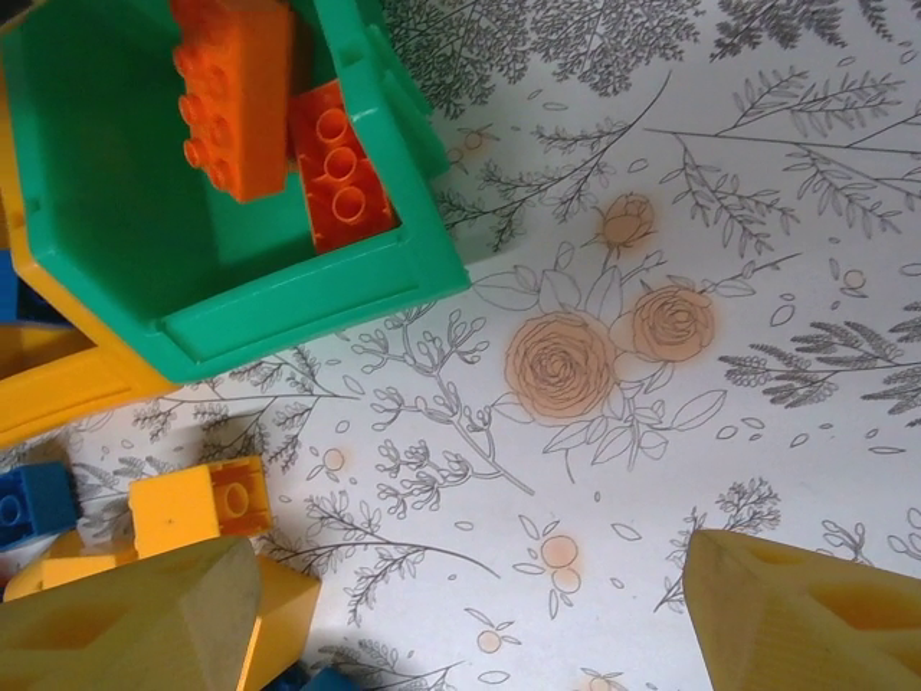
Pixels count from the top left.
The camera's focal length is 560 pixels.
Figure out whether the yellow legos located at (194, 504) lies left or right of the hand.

Left

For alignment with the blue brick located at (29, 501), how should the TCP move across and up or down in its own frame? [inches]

7.4 inches to the left, then 3.6 inches down

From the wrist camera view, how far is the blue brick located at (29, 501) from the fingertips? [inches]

9.6 inches

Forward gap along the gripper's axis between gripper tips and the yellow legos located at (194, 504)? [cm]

9.3 centimeters

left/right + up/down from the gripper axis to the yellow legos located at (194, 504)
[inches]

3.9 inches to the left, then 2.7 inches down

